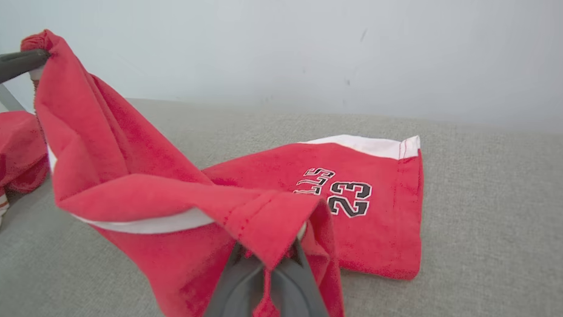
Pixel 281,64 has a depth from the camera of 23.6 inches.
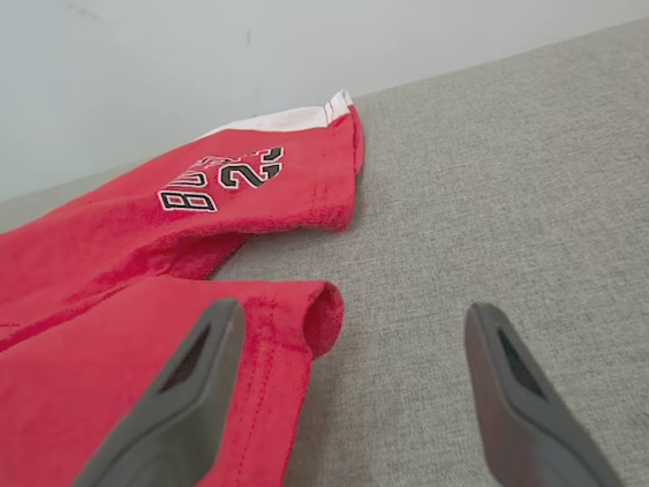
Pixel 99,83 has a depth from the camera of 24.8 inches.
